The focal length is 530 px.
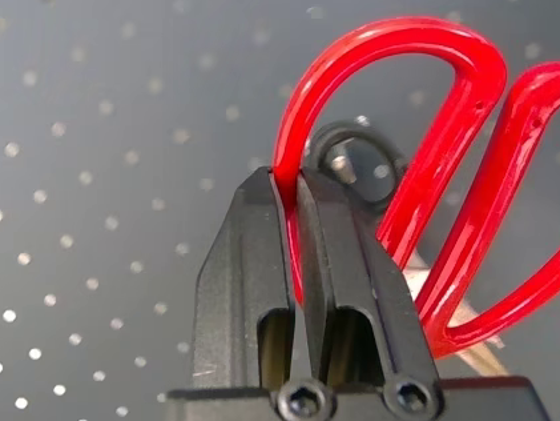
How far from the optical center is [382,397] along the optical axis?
0.071m

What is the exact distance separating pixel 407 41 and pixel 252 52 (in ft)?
0.390

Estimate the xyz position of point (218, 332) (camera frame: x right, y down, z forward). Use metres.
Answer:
(-0.010, 0.020, 0.086)

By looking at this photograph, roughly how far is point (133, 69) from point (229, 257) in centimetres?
15.8

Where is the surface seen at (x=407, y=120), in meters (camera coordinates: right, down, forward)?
(0.057, -0.041, 0.236)

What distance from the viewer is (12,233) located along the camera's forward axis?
25.8 cm

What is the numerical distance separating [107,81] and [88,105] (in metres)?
0.015

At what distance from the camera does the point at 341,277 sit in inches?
3.80

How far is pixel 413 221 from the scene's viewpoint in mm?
142

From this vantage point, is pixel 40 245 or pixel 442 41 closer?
pixel 442 41

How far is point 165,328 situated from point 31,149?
111 mm

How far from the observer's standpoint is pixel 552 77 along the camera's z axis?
0.128 metres

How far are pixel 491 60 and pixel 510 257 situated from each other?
0.162 meters

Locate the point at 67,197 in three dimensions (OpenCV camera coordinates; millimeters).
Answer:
(-103, -6, 251)

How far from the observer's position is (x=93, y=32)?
225mm

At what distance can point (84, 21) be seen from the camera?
0.734ft

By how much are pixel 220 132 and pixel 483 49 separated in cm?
14.0

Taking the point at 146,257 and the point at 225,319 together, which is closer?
the point at 225,319

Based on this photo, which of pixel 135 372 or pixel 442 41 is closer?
pixel 442 41

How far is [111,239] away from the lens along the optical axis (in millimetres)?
258

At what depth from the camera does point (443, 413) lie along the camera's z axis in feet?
0.229
